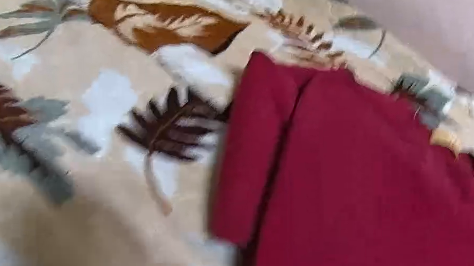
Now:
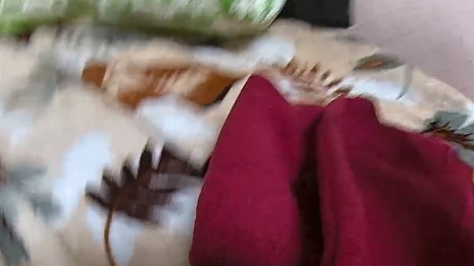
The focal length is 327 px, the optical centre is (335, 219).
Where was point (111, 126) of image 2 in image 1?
[130, 65]
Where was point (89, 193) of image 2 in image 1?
[123, 129]
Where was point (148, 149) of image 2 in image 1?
[173, 91]
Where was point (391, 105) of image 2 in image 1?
[364, 62]
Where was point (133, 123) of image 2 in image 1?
[153, 64]
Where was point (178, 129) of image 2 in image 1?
[197, 73]
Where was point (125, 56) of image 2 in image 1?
out of view
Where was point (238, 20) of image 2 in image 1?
out of view
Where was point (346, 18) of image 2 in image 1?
out of view
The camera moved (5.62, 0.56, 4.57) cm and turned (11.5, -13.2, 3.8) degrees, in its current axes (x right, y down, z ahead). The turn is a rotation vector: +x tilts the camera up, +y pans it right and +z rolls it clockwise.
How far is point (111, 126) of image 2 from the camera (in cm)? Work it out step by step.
In image 1: (130, 65)
Lens distortion: too large to triangulate
Estimated depth ≈ 19.4 cm
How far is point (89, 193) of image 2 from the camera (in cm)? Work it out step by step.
In image 1: (123, 129)
Lens distortion: too large to triangulate
Estimated depth ≈ 15.9 cm
